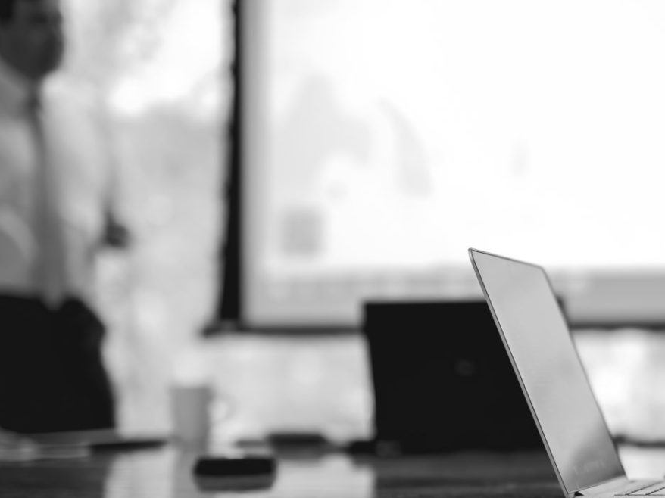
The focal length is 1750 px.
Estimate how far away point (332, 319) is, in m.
3.723
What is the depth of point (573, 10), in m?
3.710
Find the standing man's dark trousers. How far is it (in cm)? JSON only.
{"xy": [38, 362], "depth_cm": 373.3}
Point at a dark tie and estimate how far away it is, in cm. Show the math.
Location: (45, 213)
Edges: (36, 93), (54, 306)
Span in the image = √((54 - 36)² + (306 - 93)²) = 214 px
Physical span ≈ 46.1 cm
Depth = focal length × physical span / span in the image = 1750 × 46.1 / 214 = 377.0 cm
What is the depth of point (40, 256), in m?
3.781
